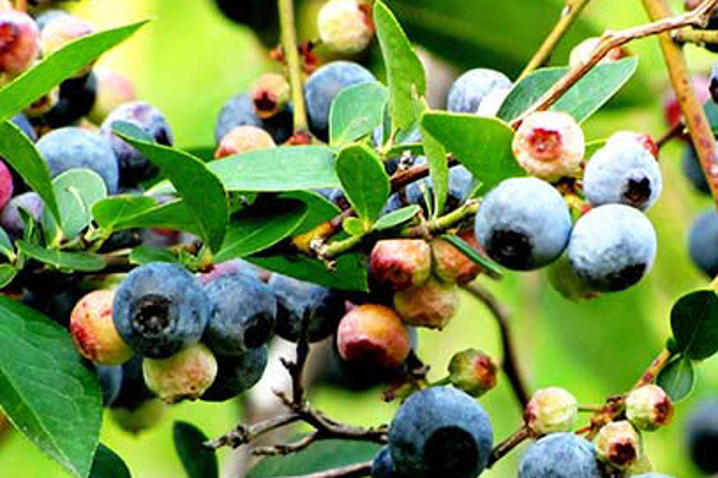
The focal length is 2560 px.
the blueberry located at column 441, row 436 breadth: 11 mm
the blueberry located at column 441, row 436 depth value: 286 mm
